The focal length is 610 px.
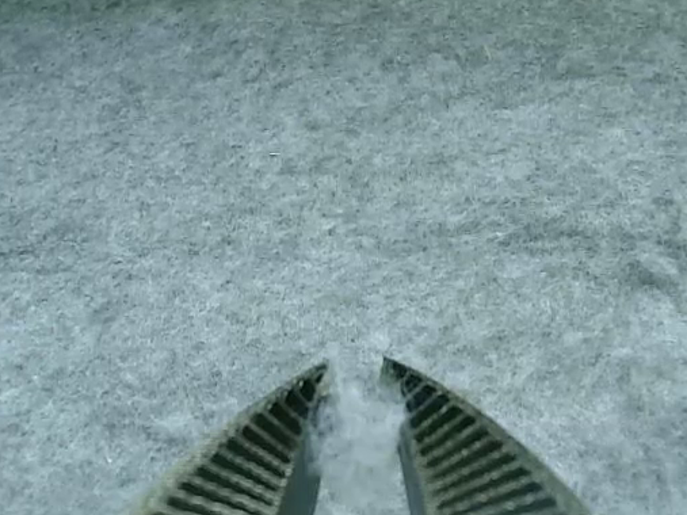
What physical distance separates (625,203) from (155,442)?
0.168 meters

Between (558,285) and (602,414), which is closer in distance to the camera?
(602,414)

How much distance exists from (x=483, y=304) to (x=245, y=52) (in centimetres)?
15.4

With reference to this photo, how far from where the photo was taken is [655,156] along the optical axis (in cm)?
21.2

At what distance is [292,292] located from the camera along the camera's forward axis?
201 millimetres

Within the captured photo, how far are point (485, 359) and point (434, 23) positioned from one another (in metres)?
0.153

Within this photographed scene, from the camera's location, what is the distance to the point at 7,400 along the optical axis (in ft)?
0.634

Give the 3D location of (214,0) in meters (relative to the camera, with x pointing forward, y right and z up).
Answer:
(0.288, -0.059, 0.117)

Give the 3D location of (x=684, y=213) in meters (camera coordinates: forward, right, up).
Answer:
(0.199, 0.113, 0.015)

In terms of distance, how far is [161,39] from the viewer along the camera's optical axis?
10.96 inches

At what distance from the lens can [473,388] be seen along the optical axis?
176mm

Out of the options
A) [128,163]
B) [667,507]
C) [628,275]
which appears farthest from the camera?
[128,163]

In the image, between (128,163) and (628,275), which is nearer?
(628,275)

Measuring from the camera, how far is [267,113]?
24.7cm

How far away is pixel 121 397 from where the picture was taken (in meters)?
0.188

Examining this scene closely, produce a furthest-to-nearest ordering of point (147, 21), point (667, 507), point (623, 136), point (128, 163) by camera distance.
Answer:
point (147, 21), point (128, 163), point (623, 136), point (667, 507)

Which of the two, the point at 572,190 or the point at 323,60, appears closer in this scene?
the point at 572,190

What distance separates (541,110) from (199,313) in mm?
145

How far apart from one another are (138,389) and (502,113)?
16.1 centimetres

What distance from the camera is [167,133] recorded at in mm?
247

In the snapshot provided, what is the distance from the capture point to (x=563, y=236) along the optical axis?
200 mm

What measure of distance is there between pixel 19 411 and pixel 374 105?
6.39 inches

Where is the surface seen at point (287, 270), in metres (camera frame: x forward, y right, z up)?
(0.206, -0.019, -0.004)
